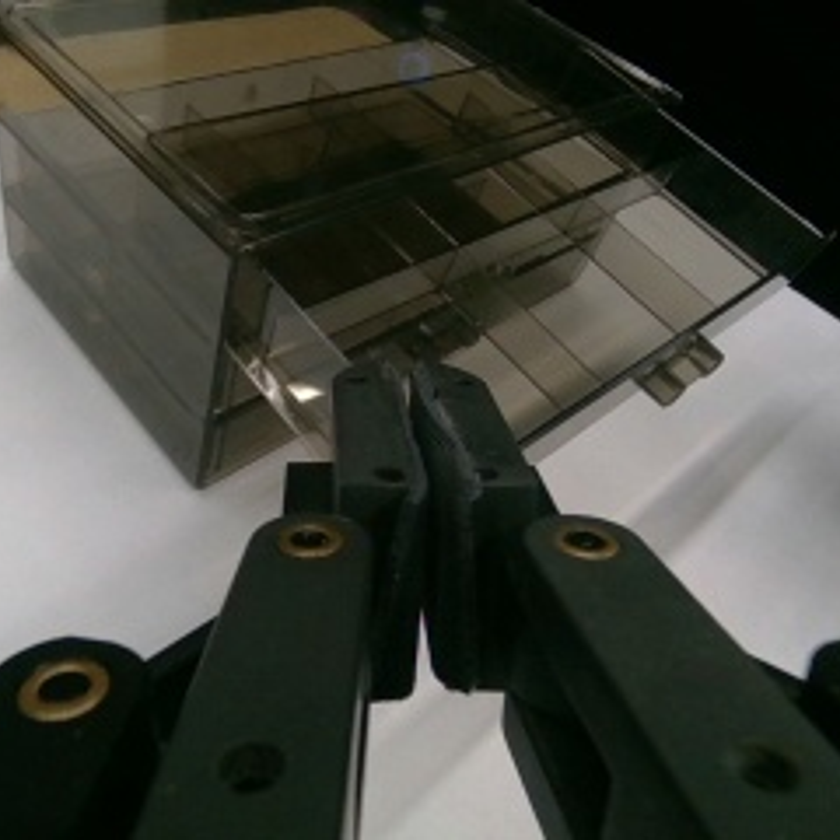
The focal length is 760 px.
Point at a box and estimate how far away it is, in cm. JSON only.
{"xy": [218, 257], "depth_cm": 18.9}
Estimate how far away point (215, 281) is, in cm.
19.4
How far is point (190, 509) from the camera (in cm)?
25.5
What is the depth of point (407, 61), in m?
0.37
